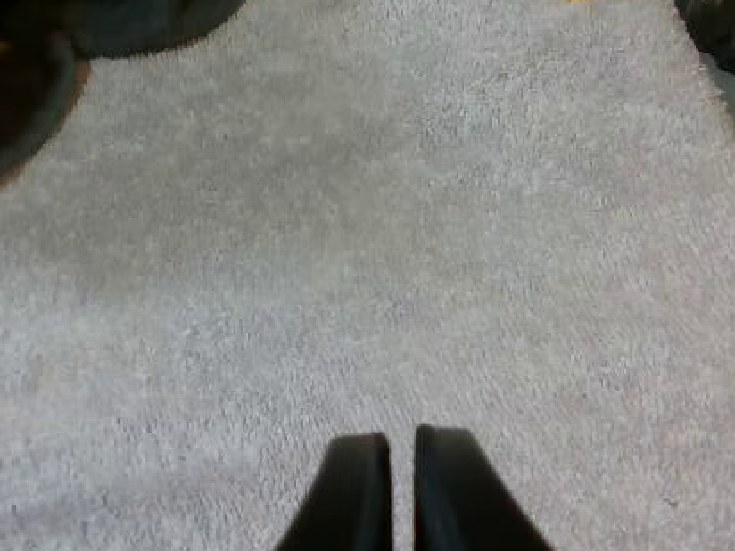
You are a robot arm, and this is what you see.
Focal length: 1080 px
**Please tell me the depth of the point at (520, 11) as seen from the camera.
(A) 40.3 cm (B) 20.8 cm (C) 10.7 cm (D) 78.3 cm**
A

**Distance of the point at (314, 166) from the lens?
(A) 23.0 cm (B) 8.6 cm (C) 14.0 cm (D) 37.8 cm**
D

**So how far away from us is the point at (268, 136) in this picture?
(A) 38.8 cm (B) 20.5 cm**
A

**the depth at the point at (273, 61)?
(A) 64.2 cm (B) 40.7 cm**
B

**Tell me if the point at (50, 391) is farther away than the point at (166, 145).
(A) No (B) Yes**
A

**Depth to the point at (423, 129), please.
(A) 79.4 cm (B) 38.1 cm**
B

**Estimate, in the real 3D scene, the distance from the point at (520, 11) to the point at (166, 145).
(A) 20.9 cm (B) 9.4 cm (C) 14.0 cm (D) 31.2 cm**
C

